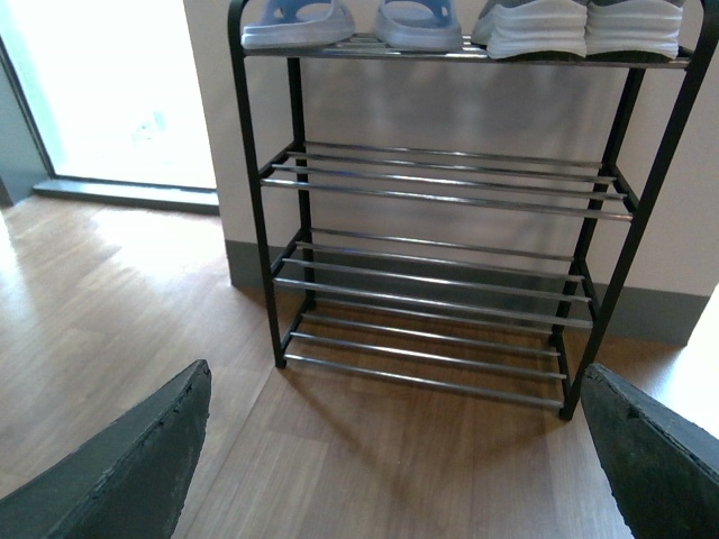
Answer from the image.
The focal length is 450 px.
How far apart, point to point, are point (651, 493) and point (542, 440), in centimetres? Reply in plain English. A string stretched from point (651, 493) to point (542, 440) would measure 68.9 centimetres.
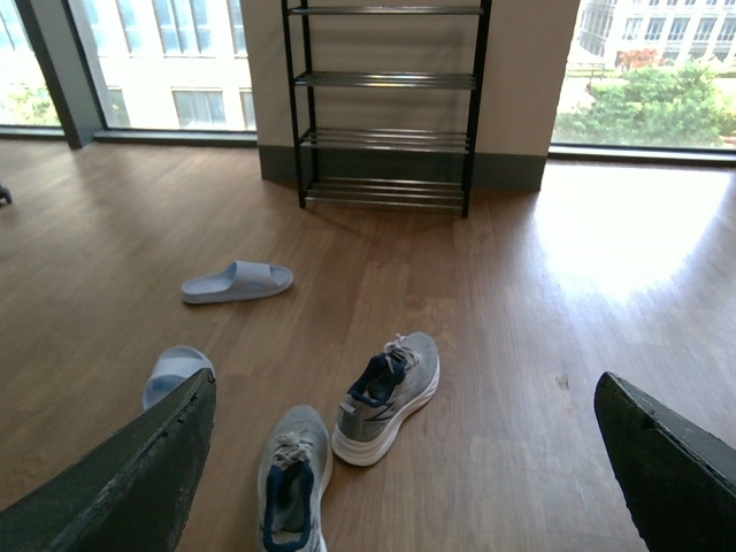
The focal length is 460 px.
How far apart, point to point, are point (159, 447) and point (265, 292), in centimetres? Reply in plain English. A string stretched from point (159, 447) to point (265, 292) would measure 90.6 centimetres.
